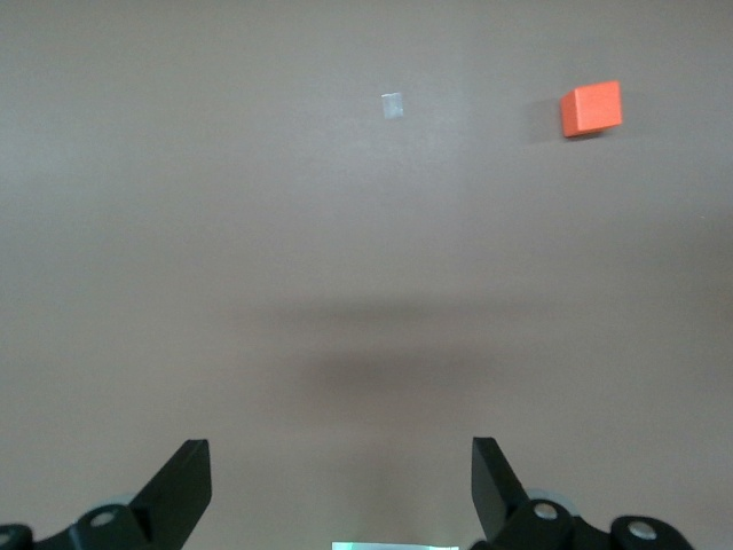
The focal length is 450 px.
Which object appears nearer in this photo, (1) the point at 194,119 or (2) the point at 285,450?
(1) the point at 194,119

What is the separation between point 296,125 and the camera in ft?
1.884

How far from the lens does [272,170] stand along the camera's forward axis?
0.586 meters

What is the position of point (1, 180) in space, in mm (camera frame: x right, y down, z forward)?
(-511, -138, 611)

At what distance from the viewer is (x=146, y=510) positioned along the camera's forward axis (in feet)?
0.370

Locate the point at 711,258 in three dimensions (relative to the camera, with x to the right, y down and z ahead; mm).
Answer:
(444, -28, 572)

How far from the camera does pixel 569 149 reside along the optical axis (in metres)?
0.559

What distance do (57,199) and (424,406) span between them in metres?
0.588

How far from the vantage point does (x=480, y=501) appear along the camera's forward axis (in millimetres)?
135

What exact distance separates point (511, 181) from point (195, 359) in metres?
0.502

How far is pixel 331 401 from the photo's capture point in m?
0.639

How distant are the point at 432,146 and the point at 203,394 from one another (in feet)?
1.566

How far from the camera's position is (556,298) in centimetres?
59.3

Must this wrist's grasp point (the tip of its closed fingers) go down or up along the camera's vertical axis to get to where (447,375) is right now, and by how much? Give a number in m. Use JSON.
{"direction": "down", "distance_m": 0.071}

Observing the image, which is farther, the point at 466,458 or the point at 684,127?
the point at 466,458

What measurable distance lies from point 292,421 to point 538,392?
0.354m

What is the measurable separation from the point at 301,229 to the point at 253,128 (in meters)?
0.145

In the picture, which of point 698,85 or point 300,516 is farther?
point 300,516

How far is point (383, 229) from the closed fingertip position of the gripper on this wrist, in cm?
44.7

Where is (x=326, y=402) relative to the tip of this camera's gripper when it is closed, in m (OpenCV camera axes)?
(-0.052, 0.115, 0.476)

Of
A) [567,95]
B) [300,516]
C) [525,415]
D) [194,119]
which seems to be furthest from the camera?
[300,516]

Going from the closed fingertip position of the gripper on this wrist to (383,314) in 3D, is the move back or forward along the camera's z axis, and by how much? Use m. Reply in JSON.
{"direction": "forward", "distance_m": 0.447}

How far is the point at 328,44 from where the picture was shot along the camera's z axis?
21.82 inches

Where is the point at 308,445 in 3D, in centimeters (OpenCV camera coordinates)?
(-9.1, 24.4, 65.4)

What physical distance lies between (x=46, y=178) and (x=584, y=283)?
74.6 cm

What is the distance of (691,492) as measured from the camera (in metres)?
0.631

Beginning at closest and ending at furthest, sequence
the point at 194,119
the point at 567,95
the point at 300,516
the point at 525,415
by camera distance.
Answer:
the point at 567,95
the point at 194,119
the point at 525,415
the point at 300,516
